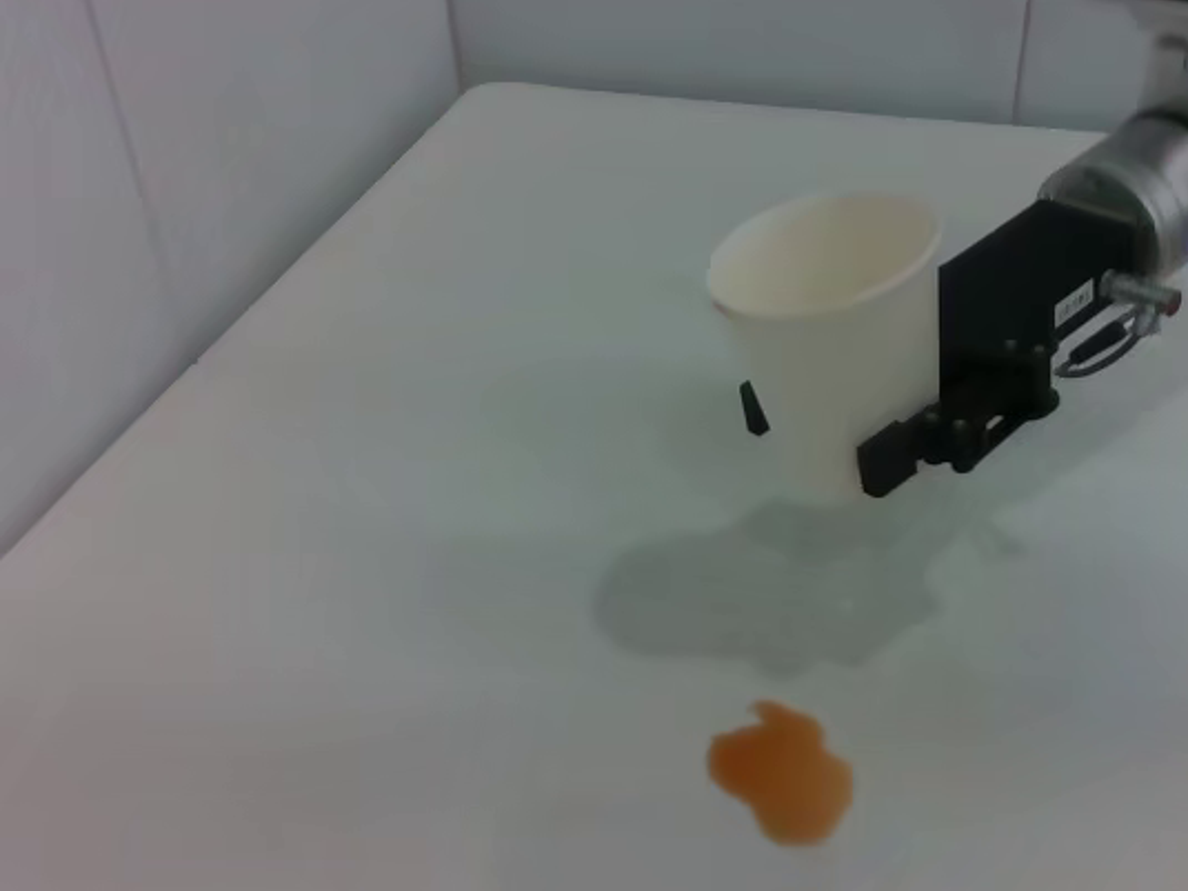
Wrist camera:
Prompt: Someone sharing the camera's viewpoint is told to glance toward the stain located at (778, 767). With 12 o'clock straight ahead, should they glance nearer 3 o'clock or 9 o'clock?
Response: 3 o'clock

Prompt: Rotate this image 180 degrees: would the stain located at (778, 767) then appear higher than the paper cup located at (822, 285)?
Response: yes

